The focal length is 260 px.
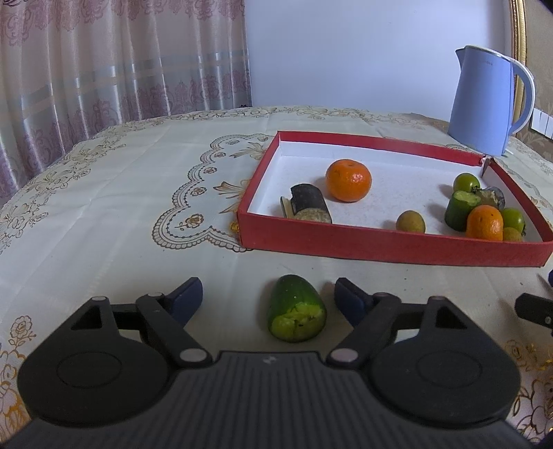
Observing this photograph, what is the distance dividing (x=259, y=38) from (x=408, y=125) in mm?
938

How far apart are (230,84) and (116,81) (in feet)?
2.097

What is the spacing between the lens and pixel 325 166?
0.985 feet

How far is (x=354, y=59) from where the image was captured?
92.2 centimetres

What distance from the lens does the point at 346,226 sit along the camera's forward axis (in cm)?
16.2

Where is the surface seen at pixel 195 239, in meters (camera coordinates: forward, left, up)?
(0.205, 0.061, -0.017)

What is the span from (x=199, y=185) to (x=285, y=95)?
1053mm

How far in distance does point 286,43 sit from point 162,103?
24.93 inches

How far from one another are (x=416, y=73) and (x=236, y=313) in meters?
1.160

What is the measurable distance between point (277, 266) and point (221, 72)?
3.862 ft

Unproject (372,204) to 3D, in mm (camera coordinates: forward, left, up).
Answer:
(234, -99, 14)

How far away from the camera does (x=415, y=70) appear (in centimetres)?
83.0

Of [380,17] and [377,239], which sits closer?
[377,239]

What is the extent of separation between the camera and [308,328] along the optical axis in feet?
0.404

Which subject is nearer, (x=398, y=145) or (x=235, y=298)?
(x=235, y=298)

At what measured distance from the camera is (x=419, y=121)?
1.714ft

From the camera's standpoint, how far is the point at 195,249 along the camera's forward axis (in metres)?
0.196

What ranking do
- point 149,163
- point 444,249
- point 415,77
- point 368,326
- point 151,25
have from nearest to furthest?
point 368,326 → point 444,249 → point 149,163 → point 151,25 → point 415,77

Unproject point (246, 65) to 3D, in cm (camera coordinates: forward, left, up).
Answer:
(113.6, 11.5, 77.6)

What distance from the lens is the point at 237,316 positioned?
14.7 cm

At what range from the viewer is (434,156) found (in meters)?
0.287

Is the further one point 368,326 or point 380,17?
point 380,17

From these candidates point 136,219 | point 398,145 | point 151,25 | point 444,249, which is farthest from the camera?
point 151,25
